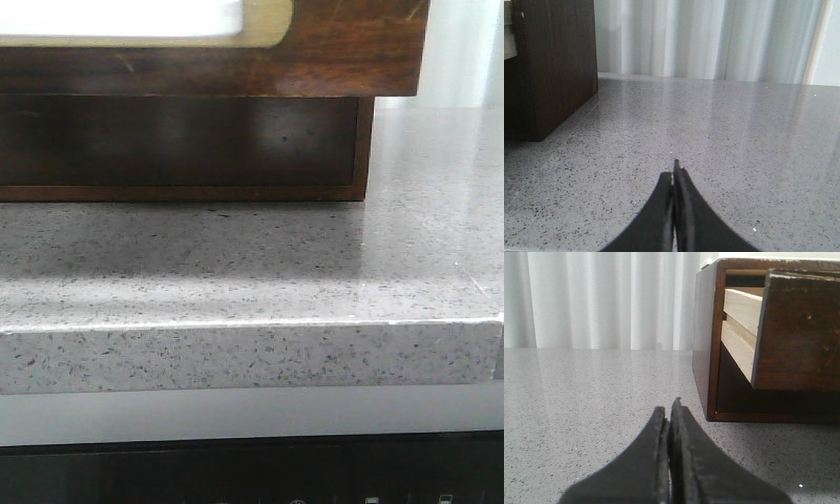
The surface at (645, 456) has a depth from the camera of 7.4 cm.
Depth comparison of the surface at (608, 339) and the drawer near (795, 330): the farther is the surface at (608, 339).
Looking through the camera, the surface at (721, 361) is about 33.2 cm away.
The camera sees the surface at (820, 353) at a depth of 17.3 cm.
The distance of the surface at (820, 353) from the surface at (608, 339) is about 66.7 cm.
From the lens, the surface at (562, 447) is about 29.5 cm away.
